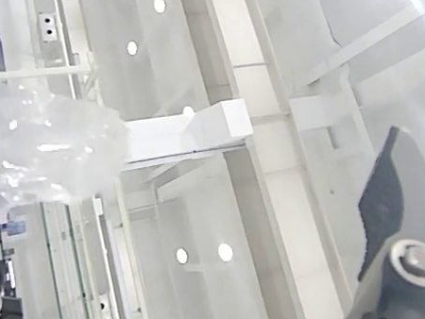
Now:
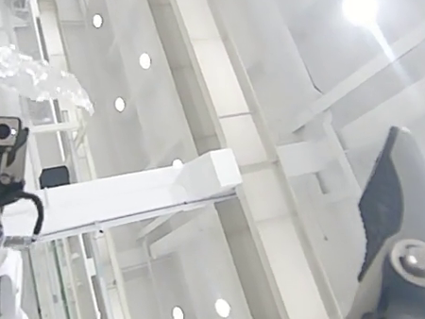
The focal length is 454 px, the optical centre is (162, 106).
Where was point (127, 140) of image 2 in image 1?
[139, 84]
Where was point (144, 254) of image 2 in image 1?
[151, 196]
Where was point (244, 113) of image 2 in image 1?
[258, 64]
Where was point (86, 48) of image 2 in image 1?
out of view
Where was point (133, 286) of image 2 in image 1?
[139, 226]
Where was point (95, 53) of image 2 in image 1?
out of view
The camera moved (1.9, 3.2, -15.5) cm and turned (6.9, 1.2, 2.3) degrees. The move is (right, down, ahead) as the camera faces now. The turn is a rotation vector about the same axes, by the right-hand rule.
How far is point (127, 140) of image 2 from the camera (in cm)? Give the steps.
Match in image 1: (139, 84)
Lens distortion: small
Corrected for the turn = (139, 84) rotated by (-6.9, -1.2, -2.3) degrees = (130, 140)
Shift in x = 130 - 127 = 3 px, too small to triangulate
Depth ~ 710.2 cm
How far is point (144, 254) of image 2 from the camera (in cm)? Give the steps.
Match in image 1: (151, 196)
Lens distortion: small
Corrected for the turn = (151, 196) rotated by (-6.9, -1.2, -2.3) degrees = (146, 255)
Shift in x = 146 - 144 = 2 px, too small to triangulate
Depth ~ 691.2 cm
